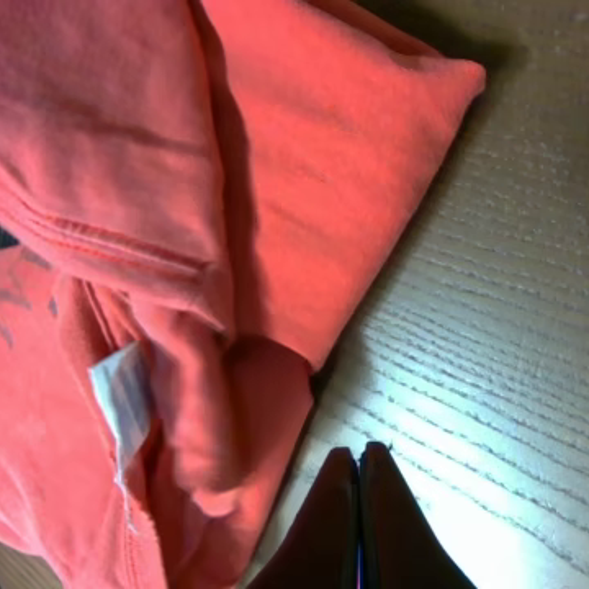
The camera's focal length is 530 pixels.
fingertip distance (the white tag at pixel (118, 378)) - 0.105 m
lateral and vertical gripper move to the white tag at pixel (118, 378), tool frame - left: 0.075 m; down: 0.024 m
